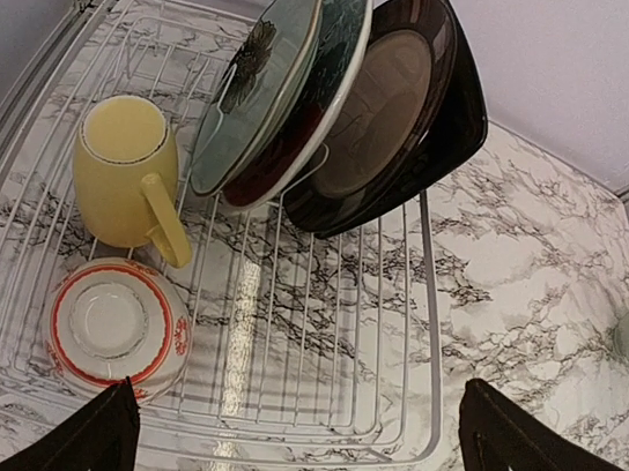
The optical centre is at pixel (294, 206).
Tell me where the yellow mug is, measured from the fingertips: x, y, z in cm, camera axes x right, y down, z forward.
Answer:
(-9.8, -8.0, 11.8)
